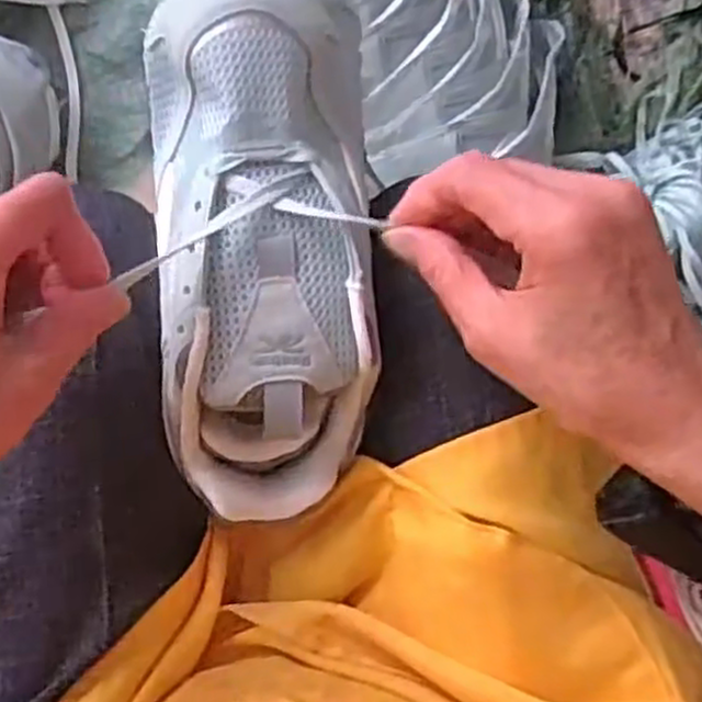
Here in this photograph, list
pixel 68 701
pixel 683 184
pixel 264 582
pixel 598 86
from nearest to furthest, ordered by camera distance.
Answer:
pixel 68 701
pixel 264 582
pixel 683 184
pixel 598 86

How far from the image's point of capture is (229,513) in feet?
1.218

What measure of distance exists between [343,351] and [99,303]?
112 mm

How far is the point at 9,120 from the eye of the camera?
2.159 ft

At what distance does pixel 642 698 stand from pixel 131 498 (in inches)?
8.88

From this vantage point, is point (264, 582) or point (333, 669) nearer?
point (333, 669)

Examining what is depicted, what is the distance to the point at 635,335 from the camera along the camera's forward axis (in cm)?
29.0

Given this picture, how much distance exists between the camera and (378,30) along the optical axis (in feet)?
2.169

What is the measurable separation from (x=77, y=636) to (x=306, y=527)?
11.6 centimetres

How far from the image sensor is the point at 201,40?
348 millimetres

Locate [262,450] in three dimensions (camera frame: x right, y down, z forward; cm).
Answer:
(-4.2, 4.6, 38.7)

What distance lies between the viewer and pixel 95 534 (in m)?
0.351

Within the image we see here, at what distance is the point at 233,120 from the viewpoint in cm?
34.8

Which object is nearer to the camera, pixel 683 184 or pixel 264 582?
pixel 264 582

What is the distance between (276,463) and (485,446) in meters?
0.095

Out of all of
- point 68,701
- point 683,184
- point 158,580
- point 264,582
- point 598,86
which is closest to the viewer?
point 68,701

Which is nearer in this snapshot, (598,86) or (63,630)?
(63,630)

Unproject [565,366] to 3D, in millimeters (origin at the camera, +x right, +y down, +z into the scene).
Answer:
(73, 5, 300)

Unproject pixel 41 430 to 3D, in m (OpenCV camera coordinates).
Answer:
(-0.134, 0.034, 0.346)

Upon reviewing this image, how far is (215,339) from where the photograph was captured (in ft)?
1.127

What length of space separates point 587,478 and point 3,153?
0.536 meters

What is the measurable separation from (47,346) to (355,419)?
0.535 feet

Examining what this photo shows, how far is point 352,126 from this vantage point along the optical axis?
1.346 feet
